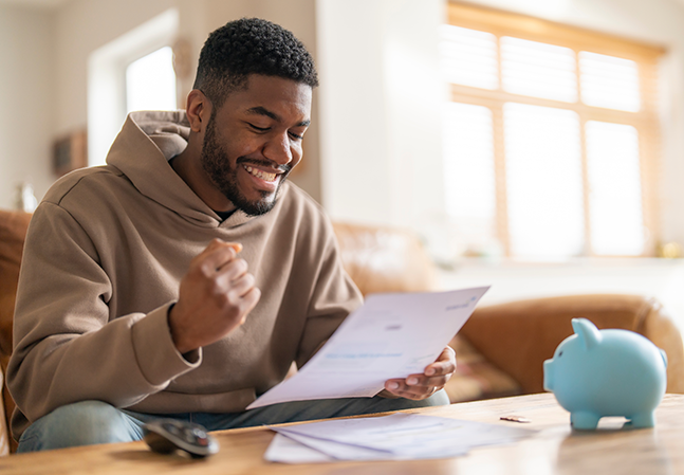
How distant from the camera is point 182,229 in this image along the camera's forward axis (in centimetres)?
114

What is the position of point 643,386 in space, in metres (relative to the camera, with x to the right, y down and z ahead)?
(0.33, 0.16, 0.72)

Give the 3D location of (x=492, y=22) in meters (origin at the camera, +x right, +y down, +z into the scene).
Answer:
(0.86, -1.23, 3.75)

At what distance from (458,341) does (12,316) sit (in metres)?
1.27

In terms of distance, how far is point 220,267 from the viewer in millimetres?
742

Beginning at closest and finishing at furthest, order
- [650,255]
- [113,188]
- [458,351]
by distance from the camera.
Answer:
[113,188] < [458,351] < [650,255]

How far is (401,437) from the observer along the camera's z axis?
2.28 feet

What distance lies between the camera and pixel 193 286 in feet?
2.40

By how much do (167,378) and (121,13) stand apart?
410cm

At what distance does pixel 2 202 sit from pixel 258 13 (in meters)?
2.58

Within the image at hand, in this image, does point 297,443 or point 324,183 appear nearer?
point 297,443

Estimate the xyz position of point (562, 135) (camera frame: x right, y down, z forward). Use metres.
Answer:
(1.37, -0.63, 4.07)

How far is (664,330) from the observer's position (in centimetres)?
152

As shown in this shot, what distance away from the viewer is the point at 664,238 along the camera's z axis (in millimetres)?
4453

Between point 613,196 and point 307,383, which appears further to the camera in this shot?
point 613,196

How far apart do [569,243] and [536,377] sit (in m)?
2.40

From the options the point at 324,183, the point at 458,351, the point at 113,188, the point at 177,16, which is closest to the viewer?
the point at 113,188

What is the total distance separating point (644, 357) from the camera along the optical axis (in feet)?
2.36

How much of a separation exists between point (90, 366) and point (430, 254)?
2.28 metres

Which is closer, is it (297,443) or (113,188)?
(297,443)

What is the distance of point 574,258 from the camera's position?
12.8ft

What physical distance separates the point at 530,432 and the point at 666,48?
14.8 ft

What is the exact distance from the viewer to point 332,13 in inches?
106
